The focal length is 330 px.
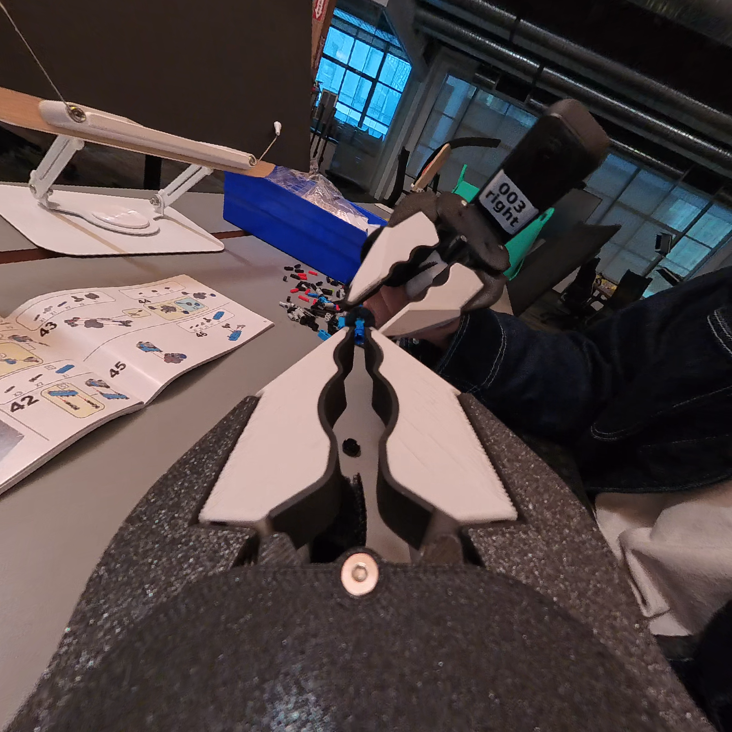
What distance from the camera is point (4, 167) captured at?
1.640 meters

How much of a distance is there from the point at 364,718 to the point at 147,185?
8.976ft

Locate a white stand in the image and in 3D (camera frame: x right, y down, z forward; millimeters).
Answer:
(100, 220), at (-327, -180, 404)

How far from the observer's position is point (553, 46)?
3.994m

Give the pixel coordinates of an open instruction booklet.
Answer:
[79,351]

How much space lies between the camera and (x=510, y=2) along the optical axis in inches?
155.87

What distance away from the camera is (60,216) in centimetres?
37.9

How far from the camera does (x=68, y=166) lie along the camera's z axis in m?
1.973

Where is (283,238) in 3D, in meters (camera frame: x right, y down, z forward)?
(-0.144, -0.229, 0.584)

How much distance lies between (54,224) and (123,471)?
342 millimetres

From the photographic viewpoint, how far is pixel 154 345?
272 millimetres

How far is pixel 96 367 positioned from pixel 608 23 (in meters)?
5.704

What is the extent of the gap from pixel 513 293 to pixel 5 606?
52.17 inches

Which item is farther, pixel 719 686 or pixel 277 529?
pixel 719 686

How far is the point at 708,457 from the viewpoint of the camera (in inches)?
10.86

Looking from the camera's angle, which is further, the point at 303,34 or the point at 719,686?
the point at 303,34

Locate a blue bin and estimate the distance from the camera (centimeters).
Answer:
(295, 224), 56.3 centimeters

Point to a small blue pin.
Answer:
(358, 330)

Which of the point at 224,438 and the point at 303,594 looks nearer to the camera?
the point at 303,594

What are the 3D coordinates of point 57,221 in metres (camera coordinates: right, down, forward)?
(-0.350, -0.165, 0.371)

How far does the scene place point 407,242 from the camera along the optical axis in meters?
0.198

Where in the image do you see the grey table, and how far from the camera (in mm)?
(193, 415), 251 mm
